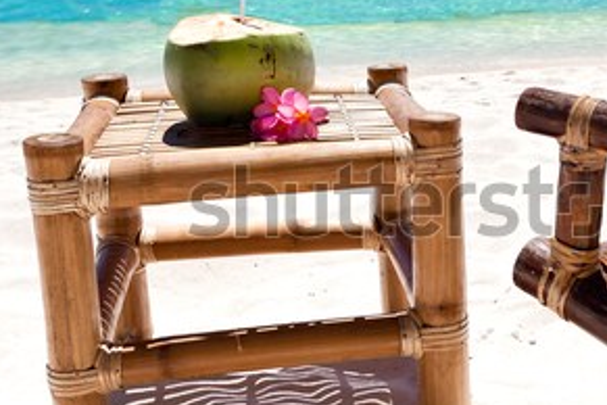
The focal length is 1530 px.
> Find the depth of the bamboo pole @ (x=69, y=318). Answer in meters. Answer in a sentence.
The bamboo pole @ (x=69, y=318) is at a depth of 1.53 m.
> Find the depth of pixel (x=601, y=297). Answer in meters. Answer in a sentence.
Pixel (x=601, y=297) is at a depth of 1.50 m.
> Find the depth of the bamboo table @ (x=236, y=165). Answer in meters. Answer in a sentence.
The bamboo table @ (x=236, y=165) is at a depth of 1.50 m.
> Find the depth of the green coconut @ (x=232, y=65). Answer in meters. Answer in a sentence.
The green coconut @ (x=232, y=65) is at a depth of 1.59 m.
